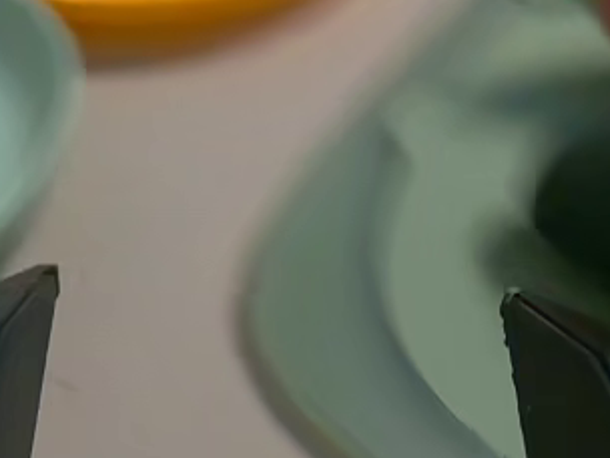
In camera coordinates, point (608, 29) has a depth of 24 cm.
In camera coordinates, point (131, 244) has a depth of 24 cm.
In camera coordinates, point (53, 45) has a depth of 27 cm.
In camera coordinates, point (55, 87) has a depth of 26 cm.
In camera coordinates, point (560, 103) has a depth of 28 cm.
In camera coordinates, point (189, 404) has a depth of 20 cm.
